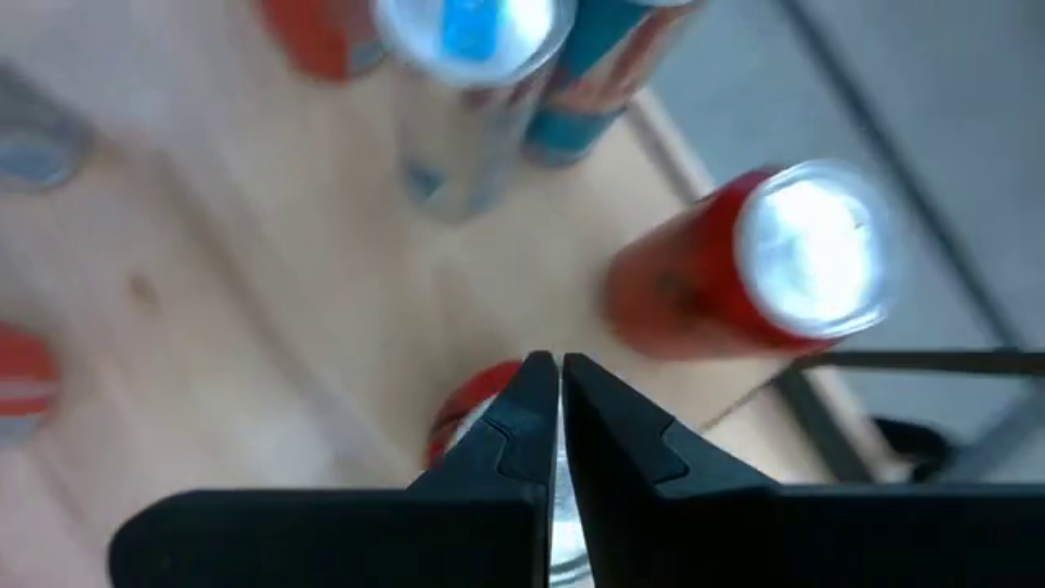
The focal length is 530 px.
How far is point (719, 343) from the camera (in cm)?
18.8
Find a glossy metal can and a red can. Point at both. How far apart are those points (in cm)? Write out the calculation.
Glossy metal can: at (626, 30), depth ~ 16.6 cm
Red can: at (756, 276), depth ~ 15.3 cm
Gap in the image plane ~ 8.5 cm
Depth gap = 16.6 - 15.3 = 1.3 cm
Distance = sqrt(gap in the image plane**2 + depth gap**2) = sqrt(8.5**2 + 1.3**2) = 8.6 cm
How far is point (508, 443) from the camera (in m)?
0.067
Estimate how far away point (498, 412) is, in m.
0.077
